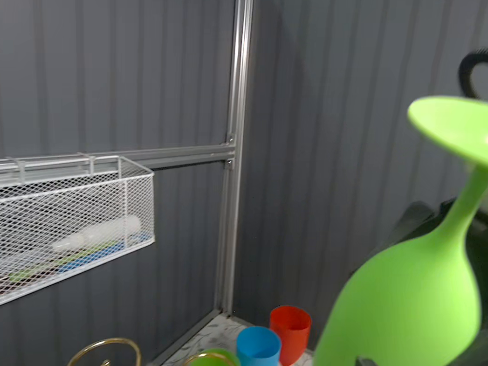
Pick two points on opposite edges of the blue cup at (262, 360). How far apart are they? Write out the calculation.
True size ≈ 6.7 cm
Edges: (239, 360), (278, 360)
Apparent size = 278 - 239 = 39 px
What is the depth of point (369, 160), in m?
0.711
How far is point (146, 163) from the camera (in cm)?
60.5
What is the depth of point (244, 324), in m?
0.929
